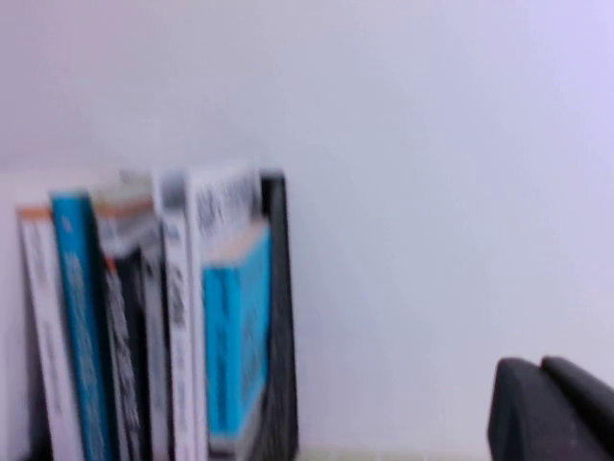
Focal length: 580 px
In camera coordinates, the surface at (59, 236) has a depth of 38 centimetres.
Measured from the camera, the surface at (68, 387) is 40 centimetres away.
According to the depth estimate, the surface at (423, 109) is 48 centimetres from the camera.
